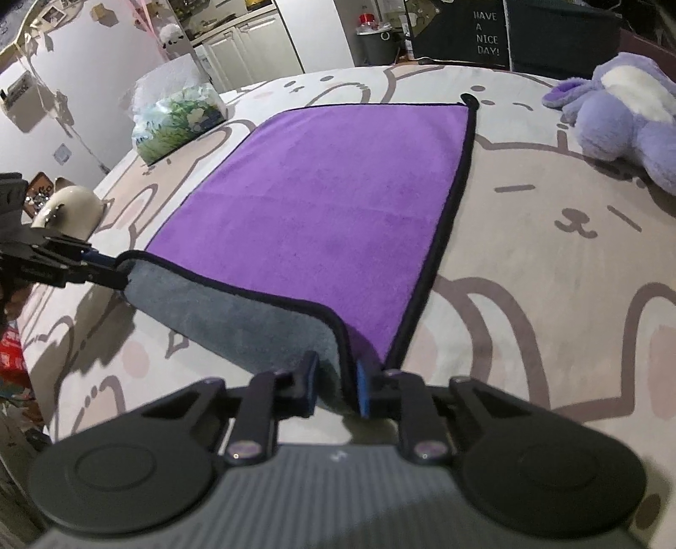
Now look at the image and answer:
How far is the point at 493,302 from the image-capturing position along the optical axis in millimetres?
169

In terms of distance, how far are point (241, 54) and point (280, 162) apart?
249.5 cm

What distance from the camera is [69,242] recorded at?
0.243m

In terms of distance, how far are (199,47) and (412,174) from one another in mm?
2918

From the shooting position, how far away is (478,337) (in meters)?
0.161

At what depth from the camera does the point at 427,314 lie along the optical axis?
0.178 meters

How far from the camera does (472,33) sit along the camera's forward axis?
124.8cm

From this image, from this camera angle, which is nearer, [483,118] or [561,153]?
[561,153]

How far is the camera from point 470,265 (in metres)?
0.187

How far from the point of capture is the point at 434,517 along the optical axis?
1.50 inches

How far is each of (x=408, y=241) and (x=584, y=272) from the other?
0.124 meters

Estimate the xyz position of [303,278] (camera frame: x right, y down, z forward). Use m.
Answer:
(-0.024, -0.006, 0.215)

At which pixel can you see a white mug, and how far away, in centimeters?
(72,212), 37.2 centimeters

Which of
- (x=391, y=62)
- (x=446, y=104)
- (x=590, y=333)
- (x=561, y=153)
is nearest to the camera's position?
(x=590, y=333)

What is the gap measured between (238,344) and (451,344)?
12.9cm

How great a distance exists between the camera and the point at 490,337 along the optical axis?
0.158 metres

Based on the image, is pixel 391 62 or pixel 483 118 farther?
pixel 391 62

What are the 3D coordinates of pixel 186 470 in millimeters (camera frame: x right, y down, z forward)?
(-28, 34, 46)
